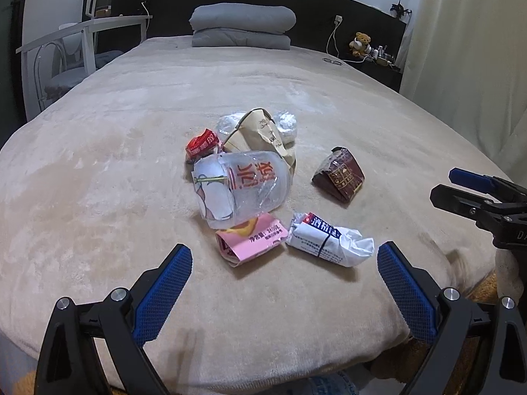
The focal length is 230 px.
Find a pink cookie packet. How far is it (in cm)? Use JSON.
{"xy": [242, 243], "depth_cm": 19.5}
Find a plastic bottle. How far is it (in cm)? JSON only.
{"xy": [237, 186], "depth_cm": 17.1}
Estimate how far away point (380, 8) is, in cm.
170.1
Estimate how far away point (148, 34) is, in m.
1.339
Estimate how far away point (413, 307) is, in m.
0.074
